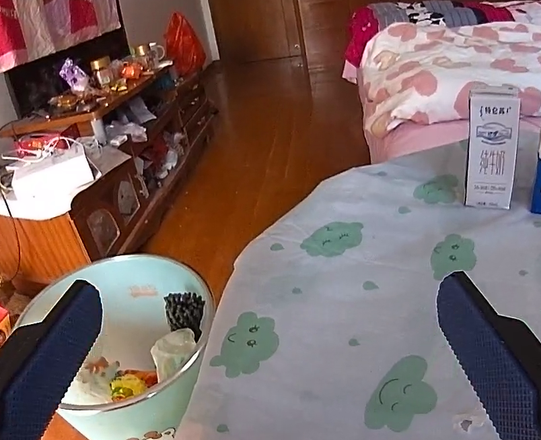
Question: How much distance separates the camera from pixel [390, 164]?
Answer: 51.8 centimeters

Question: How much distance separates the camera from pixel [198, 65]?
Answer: 211.8 centimeters

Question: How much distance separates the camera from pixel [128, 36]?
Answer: 233.4 centimeters

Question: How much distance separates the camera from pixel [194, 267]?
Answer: 140.1 centimeters

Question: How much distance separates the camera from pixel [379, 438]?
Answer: 23.7 centimeters

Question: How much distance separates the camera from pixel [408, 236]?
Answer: 40.5 centimeters

